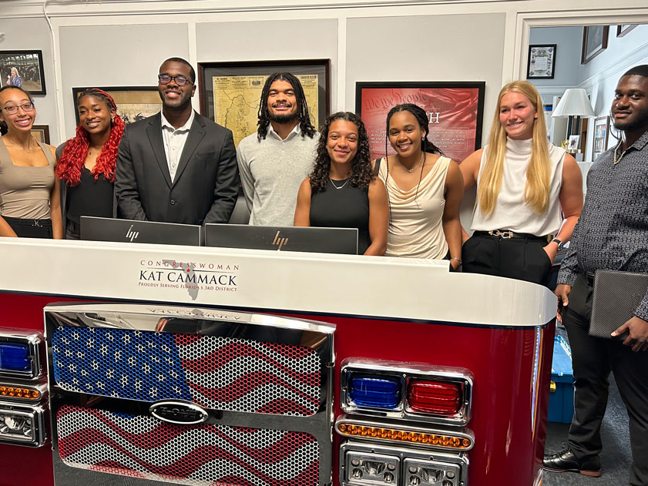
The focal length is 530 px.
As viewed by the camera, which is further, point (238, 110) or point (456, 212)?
point (238, 110)

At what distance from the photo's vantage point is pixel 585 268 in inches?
90.0

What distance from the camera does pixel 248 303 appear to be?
117 cm

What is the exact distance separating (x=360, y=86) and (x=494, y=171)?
1260 mm

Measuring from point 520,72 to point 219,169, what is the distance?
1937 mm

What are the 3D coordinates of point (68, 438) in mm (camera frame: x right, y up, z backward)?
(-622, -478, -1305)

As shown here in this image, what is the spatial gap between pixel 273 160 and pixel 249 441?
182 cm

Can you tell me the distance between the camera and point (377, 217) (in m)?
2.39

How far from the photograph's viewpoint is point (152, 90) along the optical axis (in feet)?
12.3

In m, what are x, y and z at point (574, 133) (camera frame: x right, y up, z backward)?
(3.30, 1.44, -6.89)

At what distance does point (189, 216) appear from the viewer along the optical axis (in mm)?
2752

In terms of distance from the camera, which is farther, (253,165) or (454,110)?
(454,110)

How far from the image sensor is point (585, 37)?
7323 millimetres

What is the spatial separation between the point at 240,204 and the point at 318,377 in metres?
2.03

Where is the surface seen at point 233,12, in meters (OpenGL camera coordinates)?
(-0.60, 1.53, -3.52)

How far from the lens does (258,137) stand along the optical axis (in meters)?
2.91

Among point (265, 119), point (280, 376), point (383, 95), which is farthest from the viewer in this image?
point (383, 95)

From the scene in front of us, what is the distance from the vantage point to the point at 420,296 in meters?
1.08

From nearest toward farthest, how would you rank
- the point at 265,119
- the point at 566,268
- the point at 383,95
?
the point at 566,268, the point at 265,119, the point at 383,95

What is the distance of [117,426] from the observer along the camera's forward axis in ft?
4.21

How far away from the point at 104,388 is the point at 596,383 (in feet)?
7.18

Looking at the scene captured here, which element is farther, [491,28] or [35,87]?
[35,87]

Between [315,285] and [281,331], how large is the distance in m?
0.12
